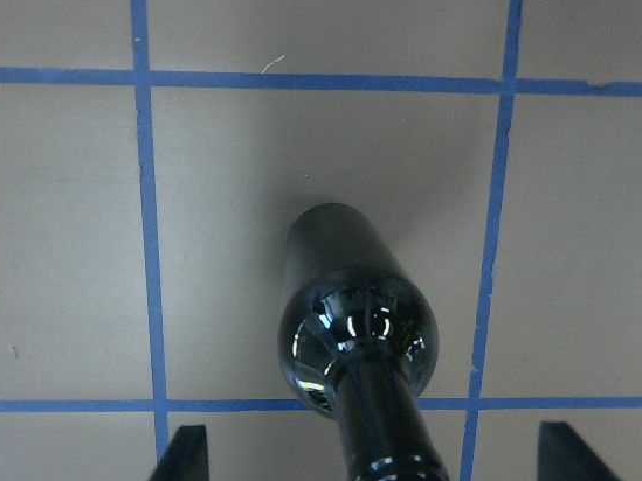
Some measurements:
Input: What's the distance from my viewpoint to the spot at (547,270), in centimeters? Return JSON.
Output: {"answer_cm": 39.4}
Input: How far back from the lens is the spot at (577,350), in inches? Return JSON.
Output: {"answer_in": 16.2}
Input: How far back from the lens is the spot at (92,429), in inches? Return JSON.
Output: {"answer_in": 16.4}
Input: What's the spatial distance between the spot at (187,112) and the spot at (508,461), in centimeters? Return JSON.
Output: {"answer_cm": 36.5}
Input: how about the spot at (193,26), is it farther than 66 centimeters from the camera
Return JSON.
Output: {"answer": false}
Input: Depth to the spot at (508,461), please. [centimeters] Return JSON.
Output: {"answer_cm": 43.6}
